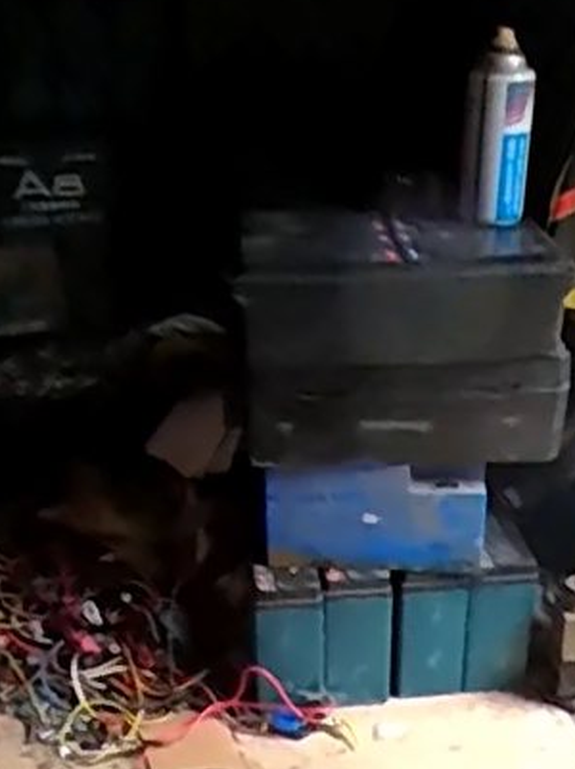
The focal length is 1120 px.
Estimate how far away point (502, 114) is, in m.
1.120
